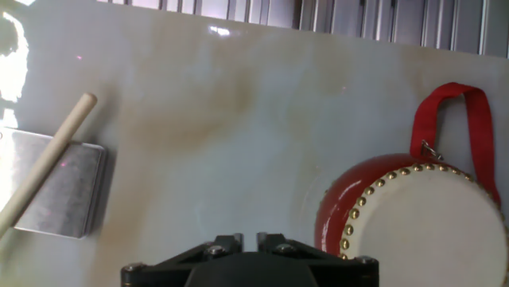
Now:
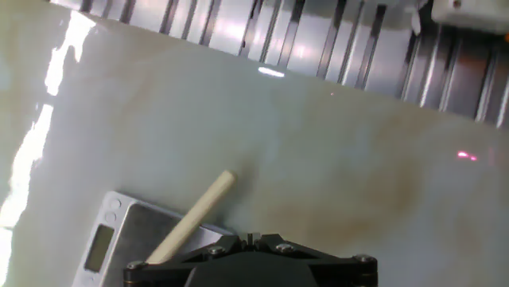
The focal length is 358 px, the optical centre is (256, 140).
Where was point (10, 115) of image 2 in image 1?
out of view
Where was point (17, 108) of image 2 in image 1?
out of view
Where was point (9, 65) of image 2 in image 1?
out of view
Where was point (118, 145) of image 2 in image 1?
out of view
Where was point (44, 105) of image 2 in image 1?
out of view
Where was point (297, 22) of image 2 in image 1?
out of view
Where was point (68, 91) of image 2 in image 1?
out of view
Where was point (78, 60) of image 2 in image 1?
out of view
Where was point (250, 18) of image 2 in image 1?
out of view
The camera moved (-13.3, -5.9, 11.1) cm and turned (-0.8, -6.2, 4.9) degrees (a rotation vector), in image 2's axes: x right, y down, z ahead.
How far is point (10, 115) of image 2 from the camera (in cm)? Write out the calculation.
Same point in image 1: out of view, so can't triangulate
Estimated depth ~ 31.9 cm
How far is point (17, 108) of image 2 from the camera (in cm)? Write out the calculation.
Same point in image 1: out of view, so can't triangulate
Estimated depth ~ 31.9 cm
